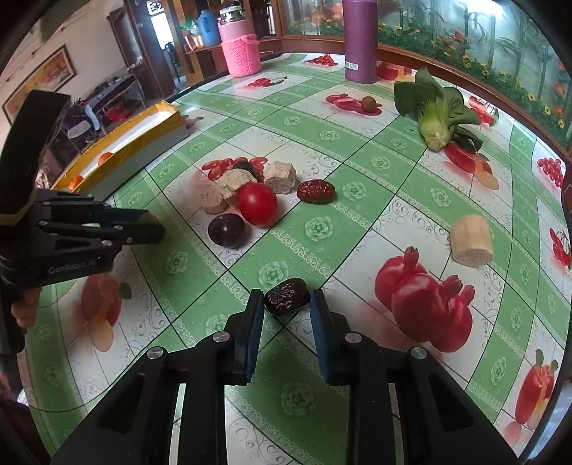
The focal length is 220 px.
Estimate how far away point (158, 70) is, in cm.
235.9
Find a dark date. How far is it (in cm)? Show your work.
Location: (290, 294)
Edges: (279, 283), (294, 311)
Apparent size = sqrt((294 - 279)**2 + (311 - 283)**2) = 32 px
True size ~ 1.8 cm
Distance from the camera = focal length * true size / apparent size = 220 * 1.8 / 32 = 12.4 cm
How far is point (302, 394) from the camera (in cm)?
10.7
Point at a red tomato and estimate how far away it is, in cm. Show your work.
Location: (257, 199)
Edges: (257, 183), (257, 225)
Apparent size = 225 - 183 = 42 px
True size ~ 3.1 cm
Distance from the camera = focal length * true size / apparent size = 220 * 3.1 / 42 = 16.2 cm
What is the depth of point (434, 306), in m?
0.121
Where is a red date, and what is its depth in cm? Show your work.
Location: (316, 191)
Edges: (297, 191), (335, 191)
Apparent size = 335 - 297 = 38 px
True size ~ 3.0 cm
Distance from the camera = focal length * true size / apparent size = 220 * 3.0 / 38 = 17.4 cm
